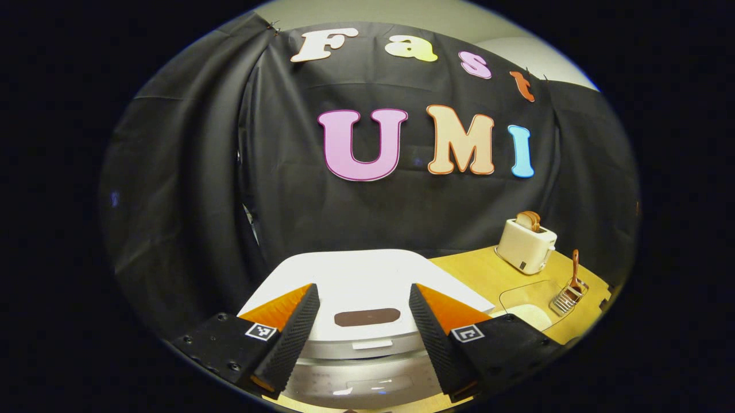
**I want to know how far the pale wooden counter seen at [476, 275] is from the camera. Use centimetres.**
approx. 46.8 centimetres

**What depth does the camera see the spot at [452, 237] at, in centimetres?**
approx. 67.5 centimetres

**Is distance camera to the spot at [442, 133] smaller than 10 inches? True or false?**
false

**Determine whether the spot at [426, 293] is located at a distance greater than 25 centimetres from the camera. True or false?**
false

